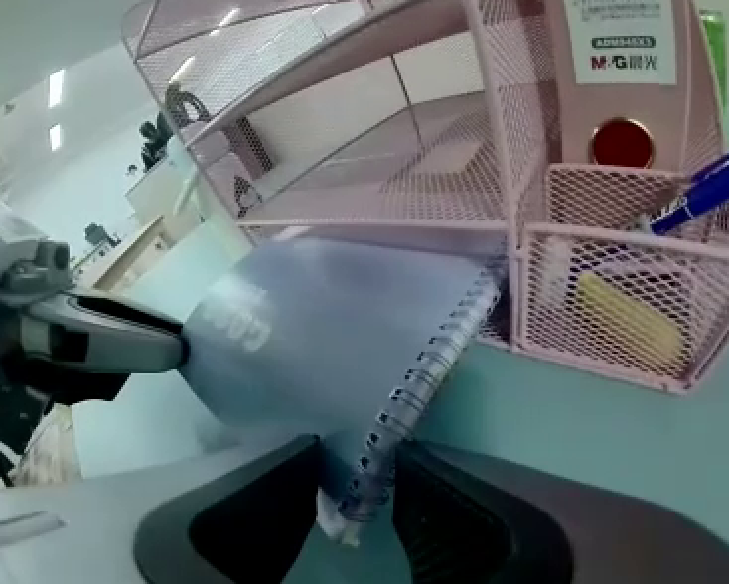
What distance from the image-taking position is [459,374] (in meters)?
0.159

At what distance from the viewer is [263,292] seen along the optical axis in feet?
0.507

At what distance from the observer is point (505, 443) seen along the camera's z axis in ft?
0.404

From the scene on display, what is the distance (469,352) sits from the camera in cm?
16.7

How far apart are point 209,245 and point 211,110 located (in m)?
0.378

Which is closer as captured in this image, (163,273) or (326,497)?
(326,497)

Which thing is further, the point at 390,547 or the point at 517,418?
the point at 517,418

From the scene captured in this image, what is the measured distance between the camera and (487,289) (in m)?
0.120

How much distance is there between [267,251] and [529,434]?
17.6 centimetres

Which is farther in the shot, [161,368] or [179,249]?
[179,249]

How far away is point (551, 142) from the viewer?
4.83 inches

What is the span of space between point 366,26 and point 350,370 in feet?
0.403

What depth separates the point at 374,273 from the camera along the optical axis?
0.444 feet

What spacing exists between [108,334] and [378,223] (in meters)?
0.169

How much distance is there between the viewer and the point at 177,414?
0.733ft

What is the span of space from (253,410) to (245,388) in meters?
0.013

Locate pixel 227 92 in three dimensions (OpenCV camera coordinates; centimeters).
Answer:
(-11.7, -17.2, 21.6)

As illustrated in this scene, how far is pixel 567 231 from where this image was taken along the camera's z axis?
0.303 ft

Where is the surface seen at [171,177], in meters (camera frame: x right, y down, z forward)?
(-1.013, -0.604, 1.355)

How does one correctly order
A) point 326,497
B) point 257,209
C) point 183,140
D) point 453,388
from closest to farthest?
point 326,497 < point 453,388 < point 183,140 < point 257,209

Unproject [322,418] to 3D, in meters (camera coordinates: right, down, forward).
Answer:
(-0.016, 0.050, 0.112)

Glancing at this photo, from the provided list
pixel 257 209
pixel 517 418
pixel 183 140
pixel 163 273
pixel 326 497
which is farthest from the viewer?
pixel 163 273

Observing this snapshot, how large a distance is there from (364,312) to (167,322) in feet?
0.548
